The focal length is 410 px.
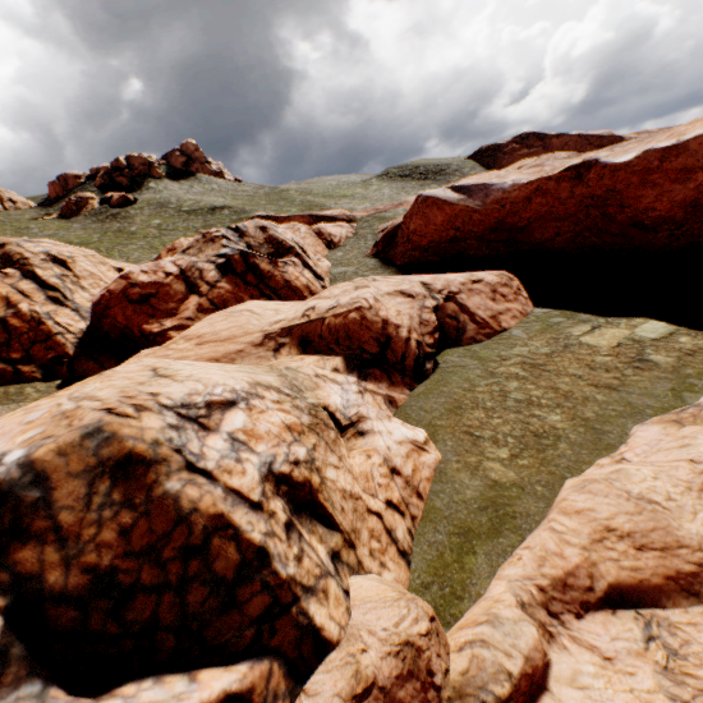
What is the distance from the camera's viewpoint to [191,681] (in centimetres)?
577

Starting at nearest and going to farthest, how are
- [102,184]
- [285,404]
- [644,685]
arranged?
[644,685], [285,404], [102,184]

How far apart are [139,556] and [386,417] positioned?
9.92 metres

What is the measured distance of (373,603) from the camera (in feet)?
25.5

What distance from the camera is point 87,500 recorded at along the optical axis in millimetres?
6498

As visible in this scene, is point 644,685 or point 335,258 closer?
point 644,685

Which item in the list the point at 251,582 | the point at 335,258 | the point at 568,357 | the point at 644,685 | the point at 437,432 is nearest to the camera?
the point at 251,582

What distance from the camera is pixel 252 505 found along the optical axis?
7449mm

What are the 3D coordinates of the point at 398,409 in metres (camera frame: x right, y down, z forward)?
(1.85, 2.32, 16.51)

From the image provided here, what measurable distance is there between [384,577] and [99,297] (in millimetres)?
21583

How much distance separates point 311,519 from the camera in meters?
8.62

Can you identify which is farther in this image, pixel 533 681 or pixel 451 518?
pixel 451 518

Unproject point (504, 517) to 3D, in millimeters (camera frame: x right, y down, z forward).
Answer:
(4439, 4822, 12122)

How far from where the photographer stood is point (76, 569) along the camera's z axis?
6089mm

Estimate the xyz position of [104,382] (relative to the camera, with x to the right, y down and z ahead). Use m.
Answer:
(-5.75, 0.72, 9.32)

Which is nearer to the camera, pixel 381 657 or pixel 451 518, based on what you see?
pixel 381 657

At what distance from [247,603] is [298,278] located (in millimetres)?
23870

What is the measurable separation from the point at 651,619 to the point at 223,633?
7.89m

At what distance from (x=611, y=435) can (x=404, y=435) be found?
7273 millimetres

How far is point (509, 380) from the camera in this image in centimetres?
1820

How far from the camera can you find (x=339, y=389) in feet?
50.8

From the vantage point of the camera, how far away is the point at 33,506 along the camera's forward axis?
246 inches

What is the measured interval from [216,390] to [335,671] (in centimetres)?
571
